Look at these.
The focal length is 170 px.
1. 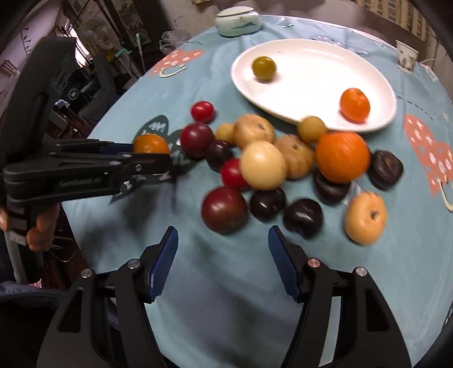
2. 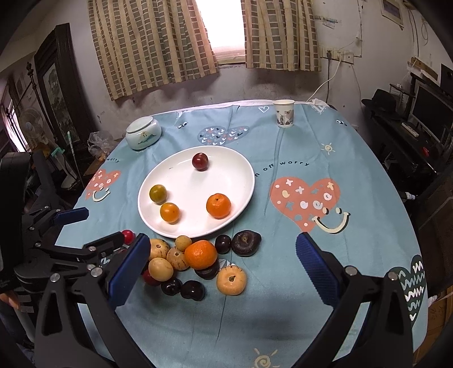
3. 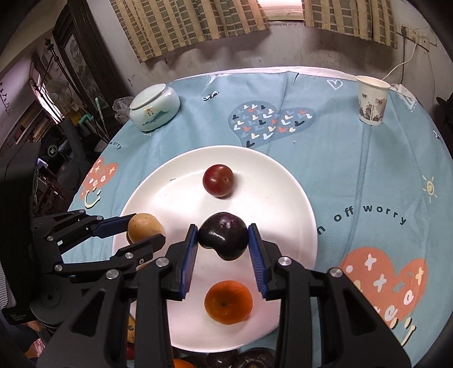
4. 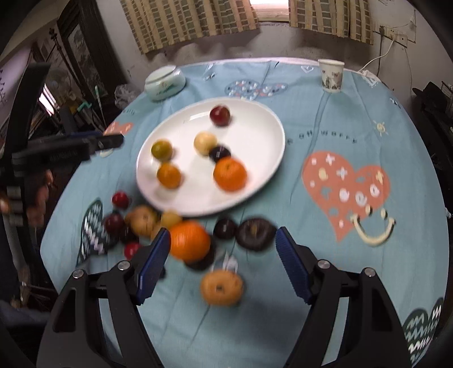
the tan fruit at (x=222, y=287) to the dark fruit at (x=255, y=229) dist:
75 mm
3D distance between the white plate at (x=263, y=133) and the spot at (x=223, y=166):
107 mm
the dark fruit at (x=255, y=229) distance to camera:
190 mm
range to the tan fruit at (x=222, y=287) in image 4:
155 mm
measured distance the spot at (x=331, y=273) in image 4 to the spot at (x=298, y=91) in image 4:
420 mm
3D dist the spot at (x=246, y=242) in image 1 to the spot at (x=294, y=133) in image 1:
131 mm
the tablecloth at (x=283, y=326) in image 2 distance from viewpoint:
174 mm
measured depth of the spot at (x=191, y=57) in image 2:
833 mm
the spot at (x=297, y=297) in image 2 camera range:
202 mm
